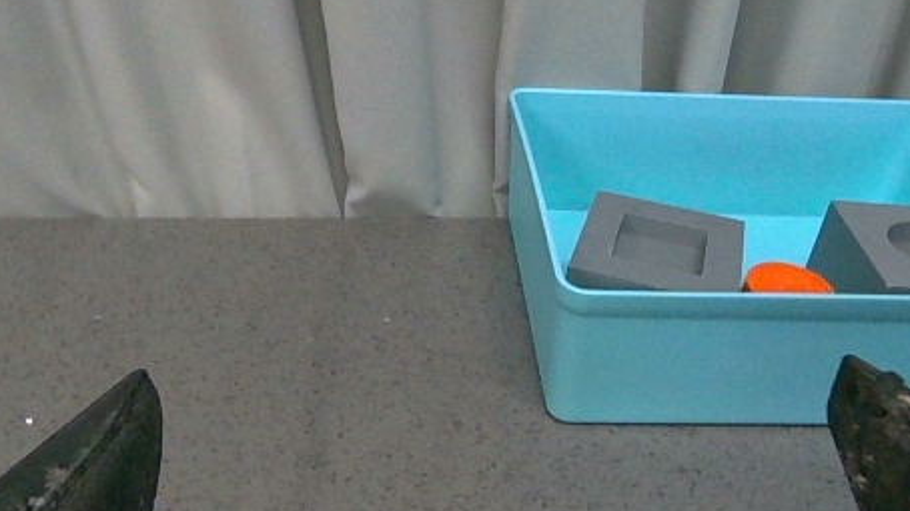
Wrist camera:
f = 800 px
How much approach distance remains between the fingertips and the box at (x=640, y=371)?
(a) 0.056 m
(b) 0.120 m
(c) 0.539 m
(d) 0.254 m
(d)
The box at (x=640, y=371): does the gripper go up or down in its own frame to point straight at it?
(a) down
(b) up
(a)
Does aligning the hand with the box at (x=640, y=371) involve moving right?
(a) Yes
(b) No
(a)
